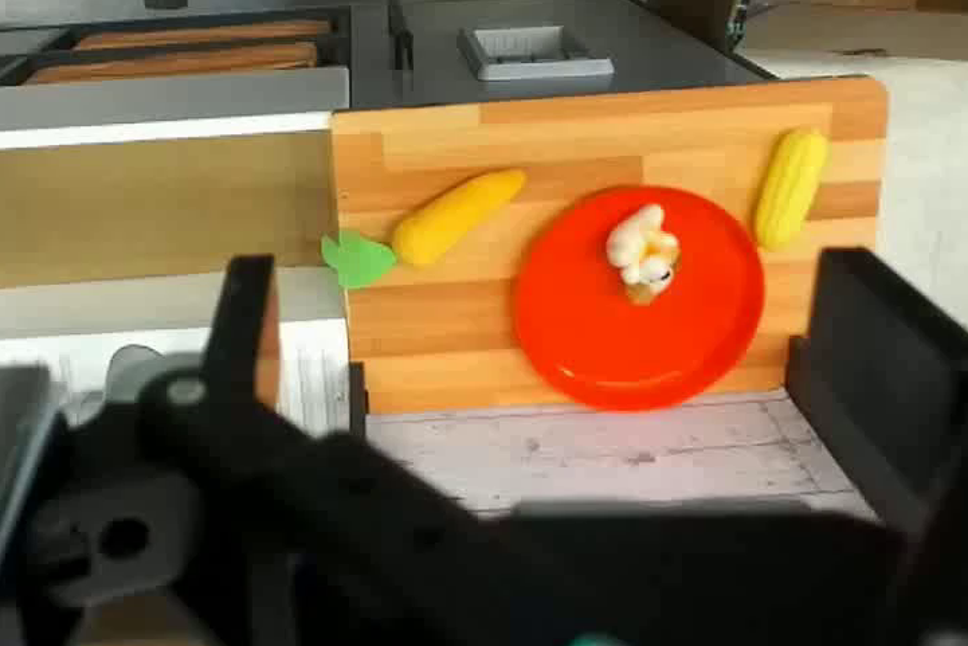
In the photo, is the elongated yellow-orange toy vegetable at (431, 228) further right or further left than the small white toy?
left

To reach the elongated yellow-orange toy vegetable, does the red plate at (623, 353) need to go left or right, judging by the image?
left

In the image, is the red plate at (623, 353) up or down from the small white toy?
down

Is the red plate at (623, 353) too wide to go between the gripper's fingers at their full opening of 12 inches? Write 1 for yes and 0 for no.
0

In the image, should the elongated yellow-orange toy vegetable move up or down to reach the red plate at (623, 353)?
down

